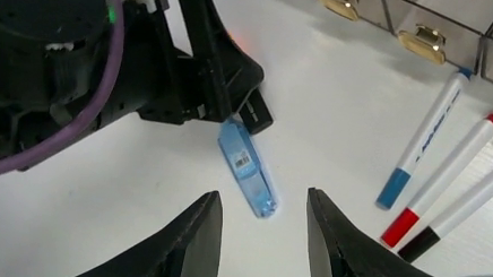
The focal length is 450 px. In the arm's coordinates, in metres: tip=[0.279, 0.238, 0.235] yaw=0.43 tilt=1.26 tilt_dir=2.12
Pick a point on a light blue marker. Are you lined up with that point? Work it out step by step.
Light blue marker: at (459, 81)
Spot straight below the gripper: (375, 261)
Gap right in the picture ~ 0.078 m
Gap up in the picture ~ 0.126 m
Picture right, in the arm's axes = (cos(yaw), sin(yaw)) = (cos(0.43), sin(0.43)) = (0.909, 0.417)
Picture up, in the arm's axes = (-sin(yaw), cos(yaw)) = (-0.417, 0.909)
Move = gap right * picture right + gap up * picture up = 0.078 * (0.909, 0.417) + 0.126 * (-0.417, 0.909) = (0.018, 0.147) m
Goal = tip + move = (0.279, 0.238) + (0.018, 0.147) = (0.297, 0.385) m
Length of the move = sqrt(0.018**2 + 0.147**2) = 0.148 m
Lined up (within 0.02 m)? 0.148 >= 0.02, so no
